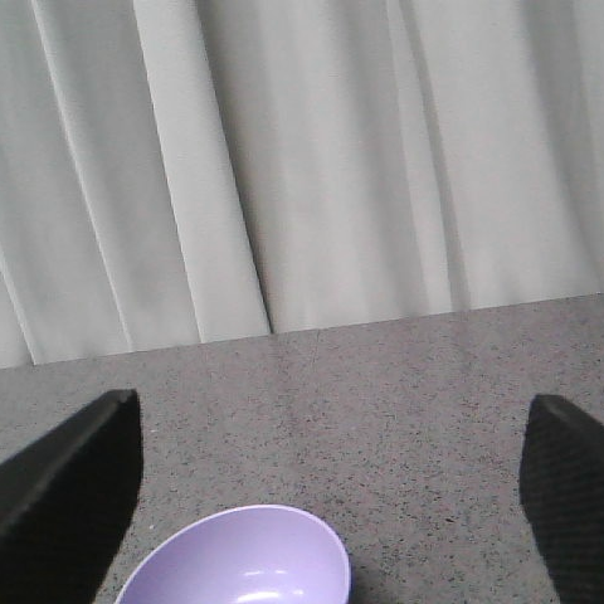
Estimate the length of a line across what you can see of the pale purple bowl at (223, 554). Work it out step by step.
Real size ≈ 12.1 cm
Edge pixels: (150, 554), (346, 554)
Size in the image = 346 - 150 = 196 px
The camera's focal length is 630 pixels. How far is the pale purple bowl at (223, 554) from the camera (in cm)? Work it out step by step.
Distance = focal length · real size / size in the image = 630 · 12.1 / 196 = 38.9 cm
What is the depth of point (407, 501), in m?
0.477
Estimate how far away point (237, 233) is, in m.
0.758
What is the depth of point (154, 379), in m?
0.746
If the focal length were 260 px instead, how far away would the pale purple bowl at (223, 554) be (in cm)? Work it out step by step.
Distance = focal length · real size / size in the image = 260 · 12.1 / 196 = 16.1 cm
